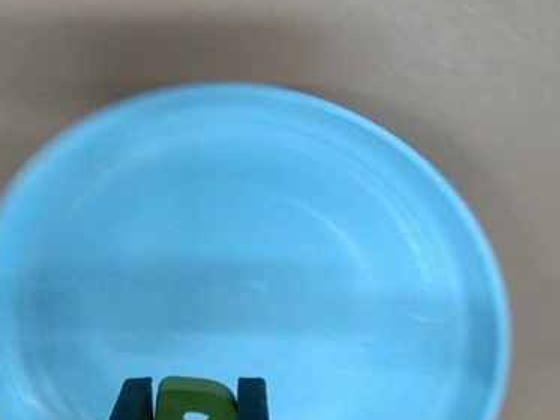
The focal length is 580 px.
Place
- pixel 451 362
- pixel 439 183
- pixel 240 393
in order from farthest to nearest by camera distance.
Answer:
1. pixel 451 362
2. pixel 439 183
3. pixel 240 393

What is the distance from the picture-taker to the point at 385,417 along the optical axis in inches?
9.34

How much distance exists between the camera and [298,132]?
210 mm

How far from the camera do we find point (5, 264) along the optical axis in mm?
214

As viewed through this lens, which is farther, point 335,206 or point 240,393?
point 335,206

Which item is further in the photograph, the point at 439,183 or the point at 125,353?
the point at 125,353

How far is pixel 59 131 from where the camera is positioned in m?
0.22

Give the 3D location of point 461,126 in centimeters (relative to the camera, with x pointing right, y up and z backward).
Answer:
(6.7, 3.1, -22.0)

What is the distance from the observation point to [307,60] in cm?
21.4

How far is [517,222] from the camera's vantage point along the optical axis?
22.9 centimetres

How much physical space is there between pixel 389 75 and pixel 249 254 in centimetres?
8.5

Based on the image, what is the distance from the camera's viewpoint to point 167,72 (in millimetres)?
216

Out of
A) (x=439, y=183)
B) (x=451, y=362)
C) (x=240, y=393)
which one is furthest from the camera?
(x=451, y=362)

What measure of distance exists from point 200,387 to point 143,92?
11.8 cm

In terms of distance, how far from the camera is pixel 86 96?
218mm

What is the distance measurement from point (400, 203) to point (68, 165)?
0.12 metres

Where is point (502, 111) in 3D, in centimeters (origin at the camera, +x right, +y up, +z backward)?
(8.1, 3.6, -21.9)

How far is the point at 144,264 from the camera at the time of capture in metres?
0.23

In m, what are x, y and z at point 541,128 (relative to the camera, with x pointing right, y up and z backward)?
(0.096, 0.030, -0.221)

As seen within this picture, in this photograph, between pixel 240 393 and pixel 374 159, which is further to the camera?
pixel 374 159

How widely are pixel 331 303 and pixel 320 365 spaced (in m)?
0.03

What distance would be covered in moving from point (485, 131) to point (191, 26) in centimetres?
11.6

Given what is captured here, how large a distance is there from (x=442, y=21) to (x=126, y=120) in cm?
11.8
